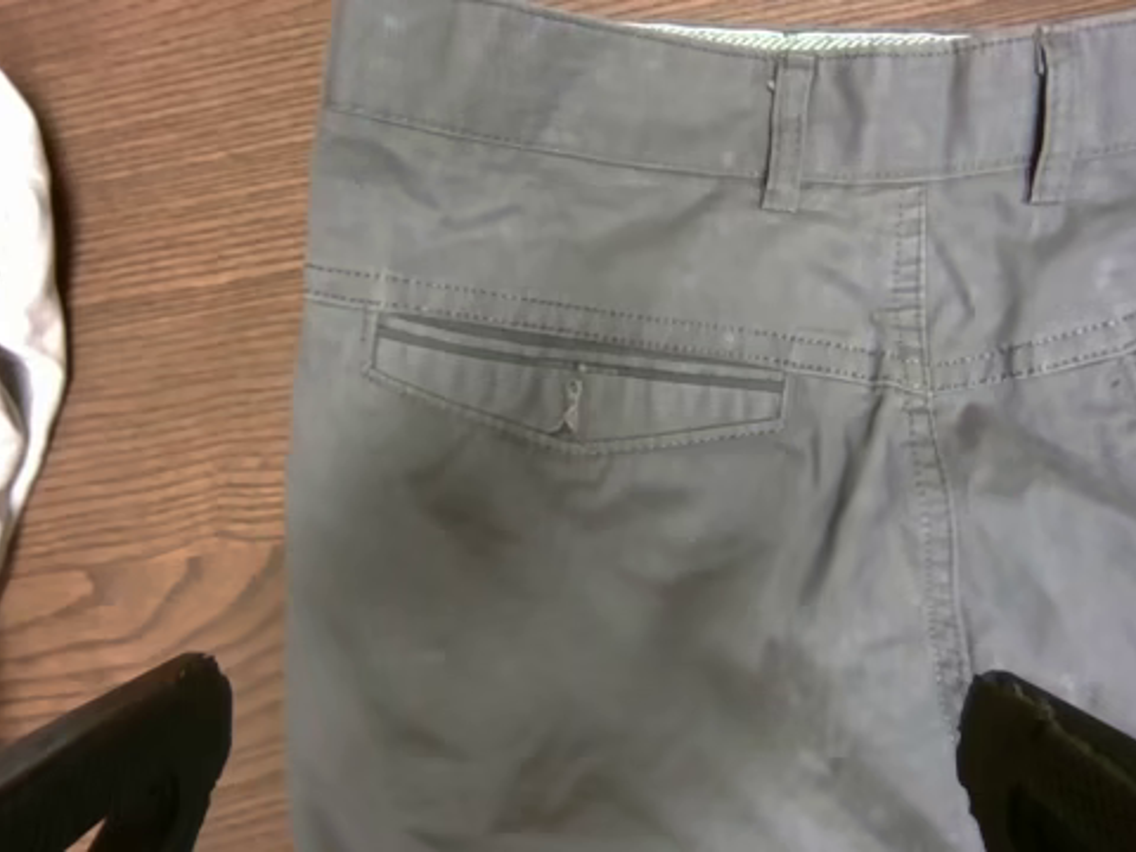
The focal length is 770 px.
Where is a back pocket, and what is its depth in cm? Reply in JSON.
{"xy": [578, 394], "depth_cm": 25.0}
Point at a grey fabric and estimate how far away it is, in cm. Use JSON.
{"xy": [751, 465], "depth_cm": 24.5}
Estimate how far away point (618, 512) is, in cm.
24.8
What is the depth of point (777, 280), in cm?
24.3
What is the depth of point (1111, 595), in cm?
23.9
